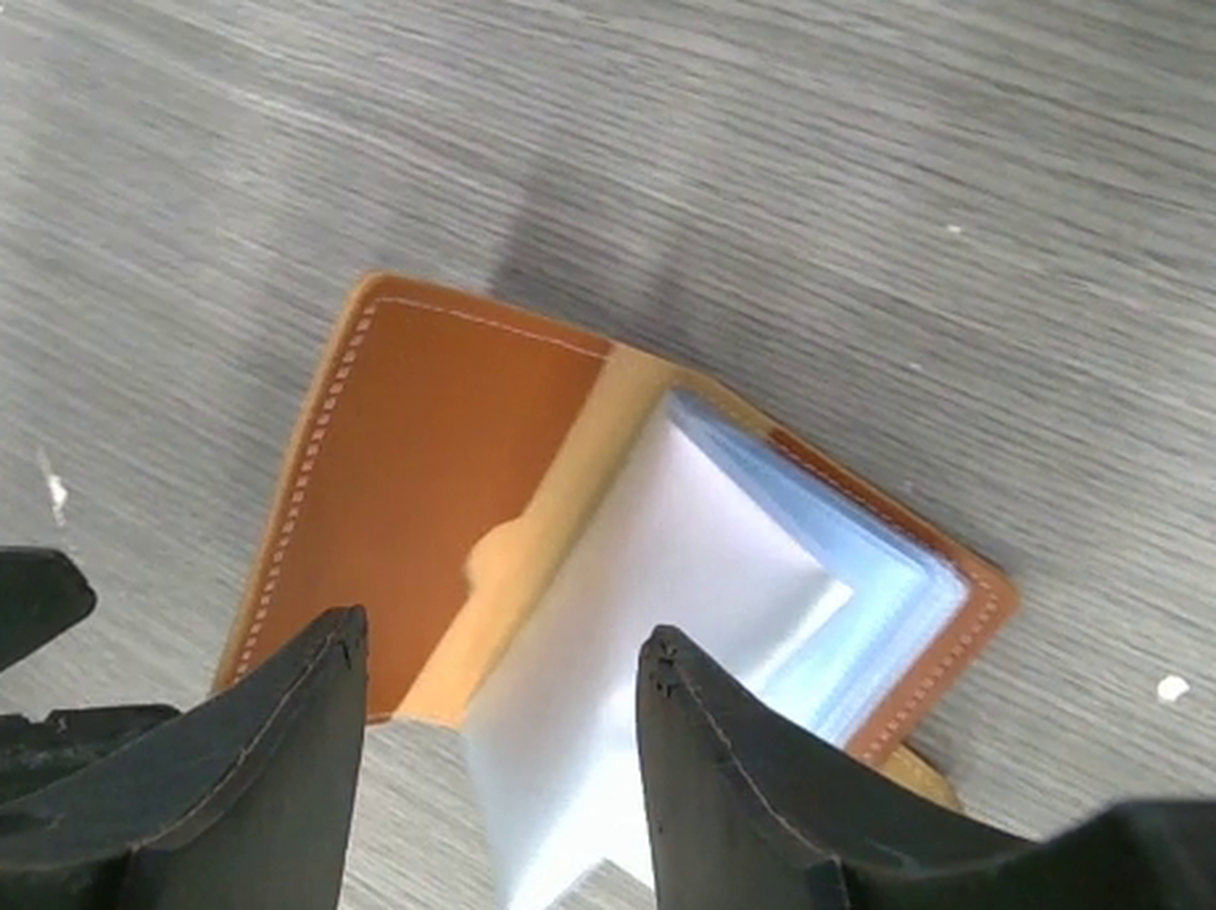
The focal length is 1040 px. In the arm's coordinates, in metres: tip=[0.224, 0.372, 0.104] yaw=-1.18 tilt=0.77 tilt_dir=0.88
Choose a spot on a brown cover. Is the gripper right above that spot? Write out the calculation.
Brown cover: at (468, 428)
Spot straight below the gripper: (631, 554)
Offset right in the picture ≈ -0.025 m
Offset up in the picture ≈ 0.026 m
Picture right, in the arm's axes = (cos(yaw), sin(yaw)) = (cos(-1.18), sin(-1.18)) = (0.381, -0.925)
Picture up, in the arm's axes = (-sin(yaw), cos(yaw)) = (0.925, 0.381)
Move = offset right * picture right + offset up * picture up = -0.025 * (0.381, -0.925) + 0.026 * (0.925, 0.381) = (0.015, 0.033) m
Target = tip + move = (0.224, 0.372) + (0.015, 0.033) = (0.239, 0.405) m
Length of the move = sqrt(0.015^2 + 0.033^2) = 0.036 m
Lined up (within 0.02 m)? 0.036 >= 0.02, so no
